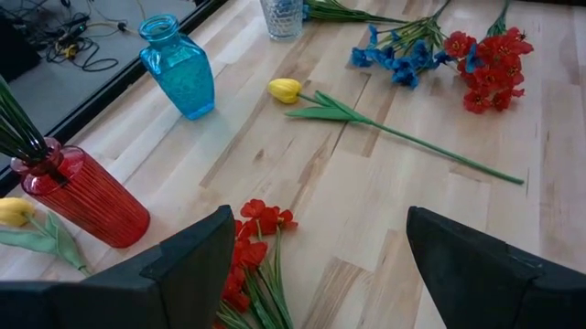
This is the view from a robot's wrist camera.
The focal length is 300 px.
What's the distance to the spot at pixel (564, 229) from the camera position? No need to be exact.
283 millimetres
What's the distance to the spot at pixel (447, 213) from the camera position? No need to be exact.
303 millimetres
What's the distance to the spot at pixel (363, 291) from the camera position? No need to be exact.
267 millimetres
What's the distance to the spot at pixel (118, 91) from the camera position? No need to be exact.
470 millimetres
What's the distance to the spot at pixel (144, 74) from the camera position? No need to be exact.
499 millimetres
What's the distance to the spot at pixel (367, 124) from the camera position? No need to be exact.
386 millimetres
Determine the distance from the spot at pixel (144, 74) to the spot at pixel (118, 91). No need to be exact.
54 millimetres
